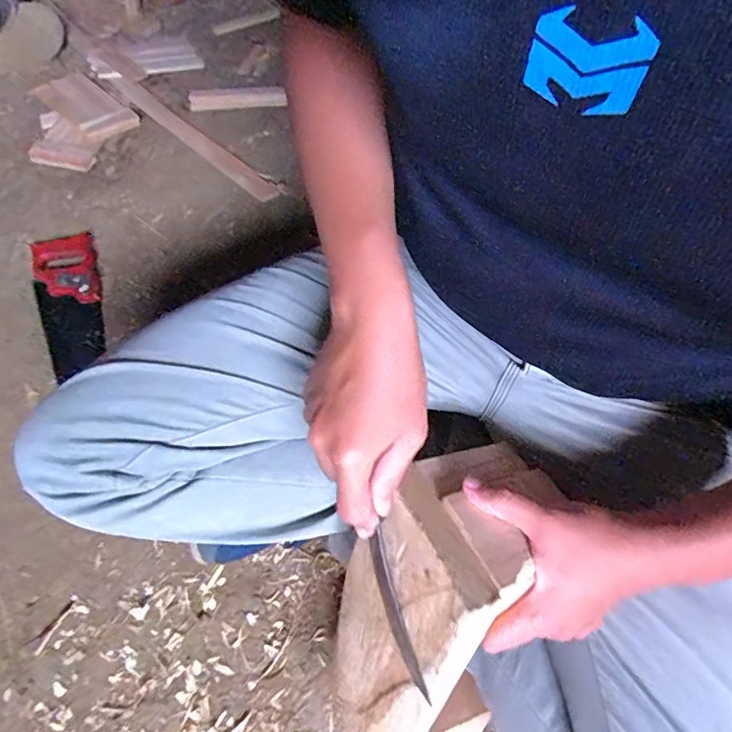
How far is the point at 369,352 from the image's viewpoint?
30.9 cm

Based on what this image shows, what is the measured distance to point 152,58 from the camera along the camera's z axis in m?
0.960

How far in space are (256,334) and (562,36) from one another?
0.310m

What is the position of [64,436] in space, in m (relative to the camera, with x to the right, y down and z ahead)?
(-0.216, 0.049, 0.367)

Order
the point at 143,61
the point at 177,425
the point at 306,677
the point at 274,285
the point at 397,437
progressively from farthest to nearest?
the point at 143,61 → the point at 306,677 → the point at 274,285 → the point at 177,425 → the point at 397,437

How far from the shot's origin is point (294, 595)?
0.577m

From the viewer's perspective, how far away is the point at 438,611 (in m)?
0.317

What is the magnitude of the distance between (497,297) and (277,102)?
29.96 inches

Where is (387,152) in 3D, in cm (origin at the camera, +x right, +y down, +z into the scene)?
(1.6, -15.5, 34.1)

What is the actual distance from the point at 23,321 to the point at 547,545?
77.2 cm

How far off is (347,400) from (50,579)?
494mm

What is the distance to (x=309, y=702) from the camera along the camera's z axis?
536 mm

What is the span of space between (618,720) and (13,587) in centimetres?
61.8

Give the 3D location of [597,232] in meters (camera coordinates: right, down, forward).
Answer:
(0.176, -0.102, 0.357)

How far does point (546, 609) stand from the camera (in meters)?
0.325

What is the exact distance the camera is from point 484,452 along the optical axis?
0.412 m

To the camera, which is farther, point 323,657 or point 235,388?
point 323,657

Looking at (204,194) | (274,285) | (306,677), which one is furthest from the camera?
(204,194)

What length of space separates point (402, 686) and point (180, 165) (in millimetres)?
832

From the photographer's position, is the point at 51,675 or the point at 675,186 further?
the point at 51,675

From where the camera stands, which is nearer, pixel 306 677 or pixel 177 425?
pixel 177 425

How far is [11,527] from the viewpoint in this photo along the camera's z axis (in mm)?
619

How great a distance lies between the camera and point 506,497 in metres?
0.341
